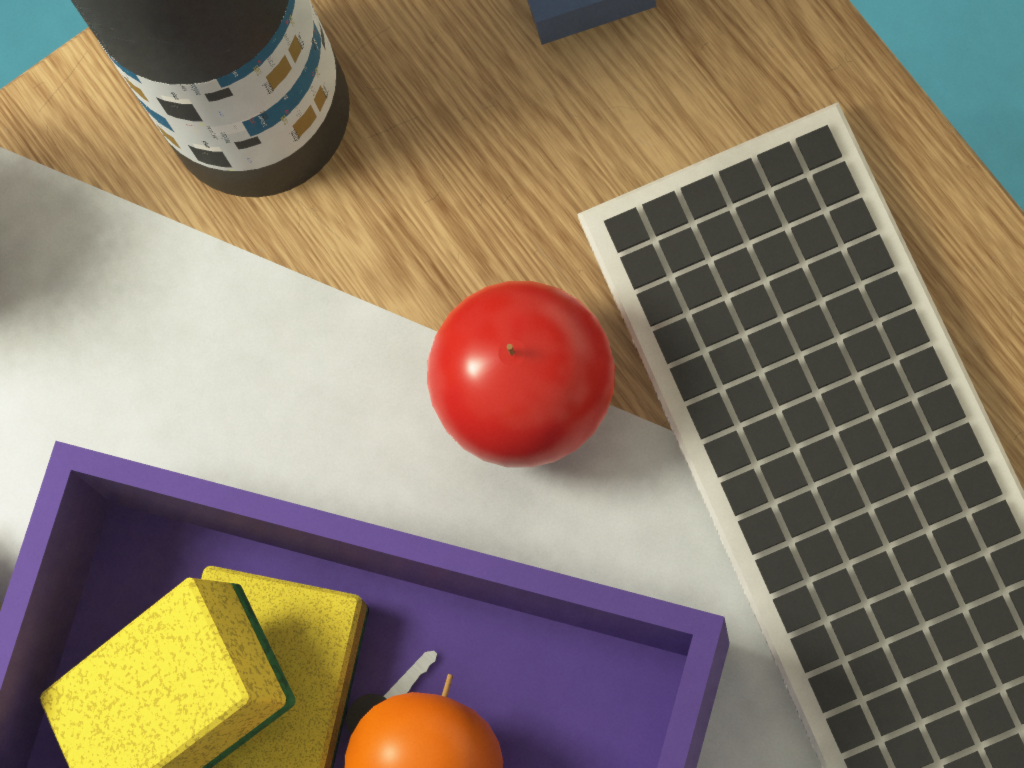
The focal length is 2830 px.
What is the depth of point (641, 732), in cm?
124.5
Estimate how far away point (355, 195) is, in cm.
132.3
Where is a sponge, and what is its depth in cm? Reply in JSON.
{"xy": [172, 685], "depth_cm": 119.2}
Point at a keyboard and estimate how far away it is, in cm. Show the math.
Pixel: (832, 444)
Opposite edges: (716, 528), (984, 409)
Size in pixels = √((984 - 716)² + (528 - 409)²) = 293 px
True size ≈ 13.0 cm
Depth = focal length · true size / size in pixels = 2830 · 13.0 / 293 = 125.6 cm
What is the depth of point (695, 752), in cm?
121.2
